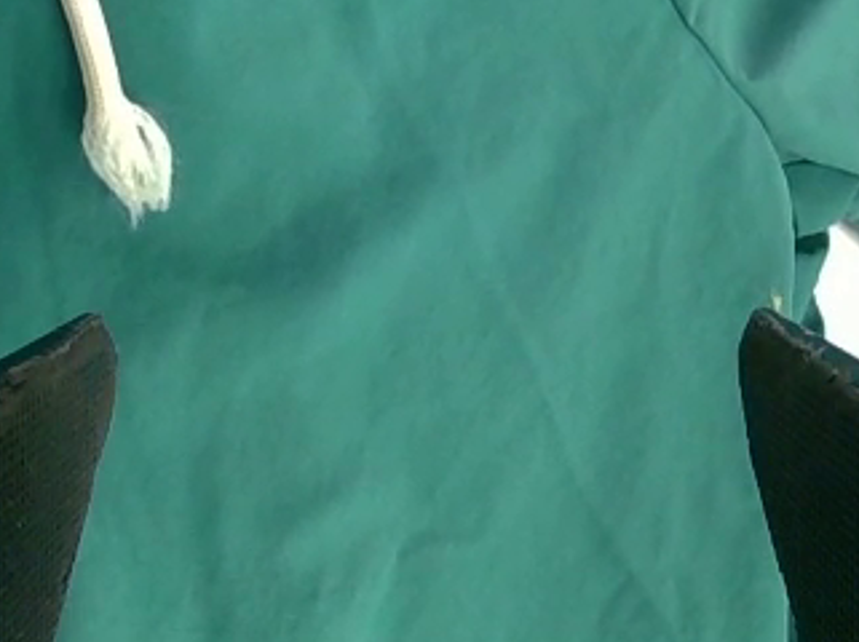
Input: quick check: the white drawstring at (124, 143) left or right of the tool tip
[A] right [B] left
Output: [B] left
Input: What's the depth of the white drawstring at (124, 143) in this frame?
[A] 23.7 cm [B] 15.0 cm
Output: [B] 15.0 cm
